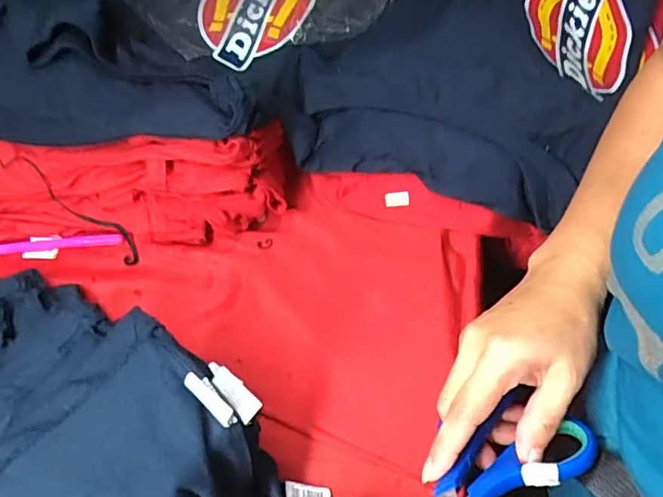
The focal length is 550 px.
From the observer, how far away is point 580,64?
23.00 inches

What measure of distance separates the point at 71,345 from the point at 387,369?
0.230 m

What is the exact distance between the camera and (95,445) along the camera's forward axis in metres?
0.317

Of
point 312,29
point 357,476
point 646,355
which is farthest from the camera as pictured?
point 312,29

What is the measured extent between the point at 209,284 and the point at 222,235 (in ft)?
0.163

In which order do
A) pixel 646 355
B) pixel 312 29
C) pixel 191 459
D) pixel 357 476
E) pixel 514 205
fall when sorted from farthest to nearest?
pixel 312 29, pixel 514 205, pixel 357 476, pixel 191 459, pixel 646 355

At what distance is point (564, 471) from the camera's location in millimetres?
297

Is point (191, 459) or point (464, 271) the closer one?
point (191, 459)

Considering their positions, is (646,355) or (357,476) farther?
(357,476)

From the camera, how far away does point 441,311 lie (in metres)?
0.461

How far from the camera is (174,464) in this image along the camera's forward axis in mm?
305

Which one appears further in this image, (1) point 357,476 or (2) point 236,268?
(2) point 236,268

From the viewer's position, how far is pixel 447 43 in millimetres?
535

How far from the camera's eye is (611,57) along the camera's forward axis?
0.606 meters

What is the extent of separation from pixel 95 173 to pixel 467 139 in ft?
1.105

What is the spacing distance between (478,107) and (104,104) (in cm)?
32.8

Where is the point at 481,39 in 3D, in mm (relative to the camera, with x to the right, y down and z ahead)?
(146, -204, 540)

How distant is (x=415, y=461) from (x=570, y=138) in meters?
0.308

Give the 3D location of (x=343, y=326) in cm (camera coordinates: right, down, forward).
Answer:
(1.0, 6.5, 45.9)

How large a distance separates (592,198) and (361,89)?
9.60 inches

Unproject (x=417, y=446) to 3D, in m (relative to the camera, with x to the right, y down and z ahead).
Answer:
(0.063, 0.144, 0.403)

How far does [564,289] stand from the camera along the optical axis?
0.326m

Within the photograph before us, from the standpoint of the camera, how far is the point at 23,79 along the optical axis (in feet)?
1.649
